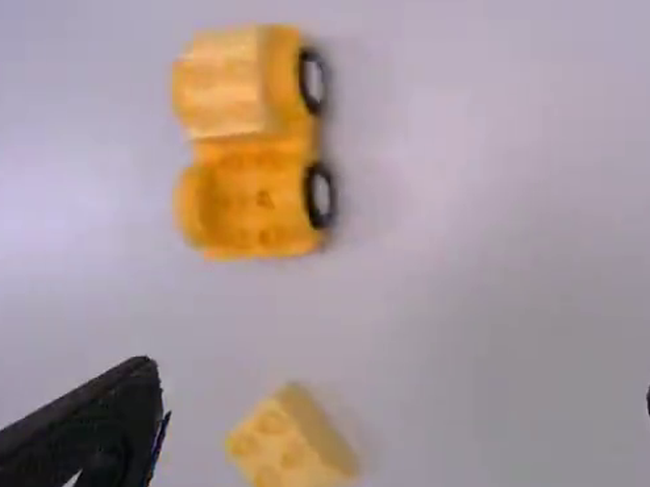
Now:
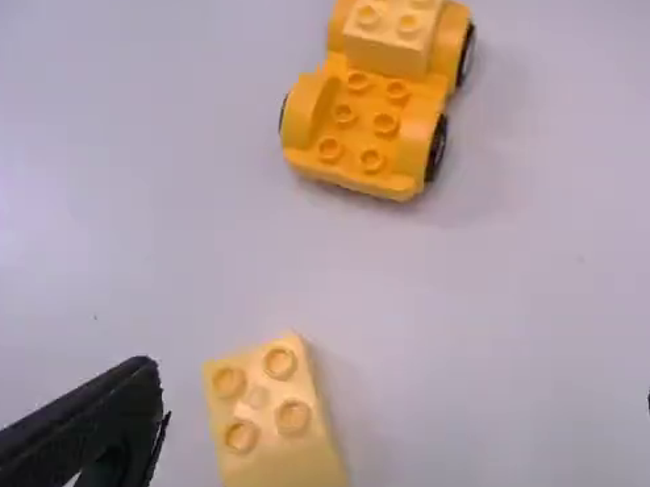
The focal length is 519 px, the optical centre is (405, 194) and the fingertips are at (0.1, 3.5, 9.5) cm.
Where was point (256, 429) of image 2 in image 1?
[273, 470]
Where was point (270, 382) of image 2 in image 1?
[270, 437]
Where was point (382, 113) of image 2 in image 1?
[260, 188]
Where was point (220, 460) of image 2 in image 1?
out of view
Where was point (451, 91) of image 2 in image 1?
[314, 127]
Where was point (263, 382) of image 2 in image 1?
[266, 439]
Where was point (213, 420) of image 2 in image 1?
[245, 474]
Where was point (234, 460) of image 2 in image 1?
out of view
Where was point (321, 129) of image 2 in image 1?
[218, 225]
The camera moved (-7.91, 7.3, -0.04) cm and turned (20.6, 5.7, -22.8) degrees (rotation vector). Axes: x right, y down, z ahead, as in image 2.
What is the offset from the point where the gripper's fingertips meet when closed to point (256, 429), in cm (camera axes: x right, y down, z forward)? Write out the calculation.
Same point in image 1: (273, 470)
Lens distortion: small
Corrected for the turn = (273, 470) rotated by (-20.6, -5.7, 22.8) degrees = (-12, 674)
Shift in x = -12 - 256 = -268 px
Pixels from centre = -12 - 405 = -417 px
Depth = (focal length * move right - pixels from centre * move ahead) / shift = (519 * (-7.91) - (-417) * (-0.04)) / (-268) = (-4105.29 - 16.68) / (-268) = -4121.97 / (-268) = 15.4 cm
Right of the camera = (x - centre x) * depth / focal length = (256 - 405) * 15.4 / 519 = -4.4 cm
Down from the camera = (y - centre y) * depth / focal length = (429 - 194) * 15.4 / 519 = 7.0 cm
Offset = (right, down, depth) - fingertips = (-4.4, 7.0, 15.4) - (0.1, 3.5, 9.5) = (-4.5, 3.5, 5.9) cm
Would closing now pinch that exact spot? no
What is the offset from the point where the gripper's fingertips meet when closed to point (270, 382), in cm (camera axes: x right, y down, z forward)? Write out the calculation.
Same point in image 1: (270, 437)
Lens distortion: small
Corrected for the turn = (270, 437) rotated by (-20.6, -5.7, 22.8) degrees = (12, 621)
Shift in x = 12 - 270 = -258 px
Pixels from centre = 12 - 405 = -393 px
Depth = (focal length * move right - pixels from centre * move ahead) / shift = (519 * (-7.91) - (-393) * (-0.04)) / (-258) = (-4105.29 - 15.72) / (-258) = -4121.01 / (-258) = 16.0 cm
Right of the camera = (x - centre x) * depth / focal length = (270 - 405) * 16.0 / 519 = -4.2 cm
Down from the camera = (y - centre y) * depth / focal length = (382 - 194) * 16.0 / 519 = 5.8 cm
Offset = (right, down, depth) - fingertips = (-4.2, 5.8, 16.0) - (0.1, 3.5, 9.5) = (-4.3, 2.3, 6.5) cm
Would closing now pinch that exact spot? no
